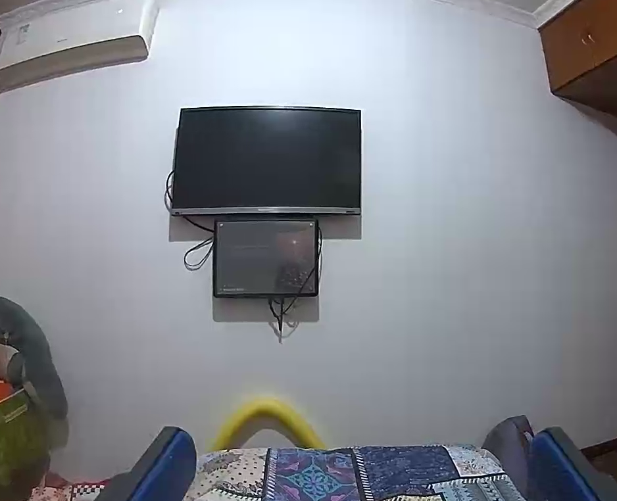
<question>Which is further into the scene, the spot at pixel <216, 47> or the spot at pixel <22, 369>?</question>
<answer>The spot at pixel <216, 47></answer>
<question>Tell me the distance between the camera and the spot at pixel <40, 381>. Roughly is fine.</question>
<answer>4 ft</answer>
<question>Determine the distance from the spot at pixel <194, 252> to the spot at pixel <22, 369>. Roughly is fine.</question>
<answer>3 ft</answer>
